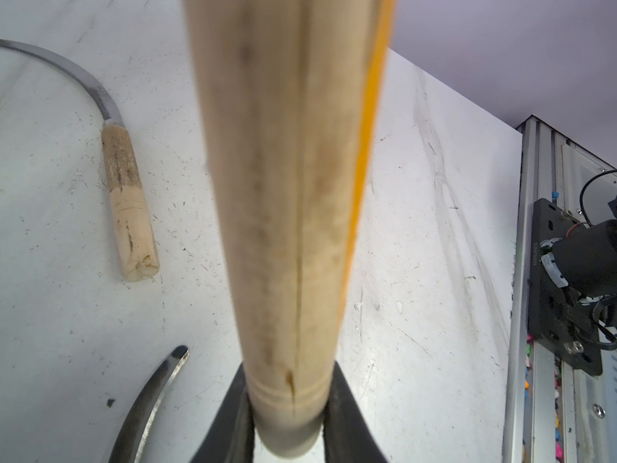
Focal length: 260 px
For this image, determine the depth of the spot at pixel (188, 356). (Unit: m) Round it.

Close to 0.17 metres.

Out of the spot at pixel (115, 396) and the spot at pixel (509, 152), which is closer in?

the spot at pixel (115, 396)

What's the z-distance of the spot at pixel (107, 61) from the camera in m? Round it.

0.26 metres from the camera.

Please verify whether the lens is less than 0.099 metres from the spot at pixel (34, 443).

no

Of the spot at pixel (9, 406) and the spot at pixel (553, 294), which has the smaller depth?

The spot at pixel (9, 406), by the look of it.

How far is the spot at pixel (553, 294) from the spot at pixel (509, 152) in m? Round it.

About 0.22 metres apart.

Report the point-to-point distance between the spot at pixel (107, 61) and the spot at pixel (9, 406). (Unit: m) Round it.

It comes to 0.29 metres.

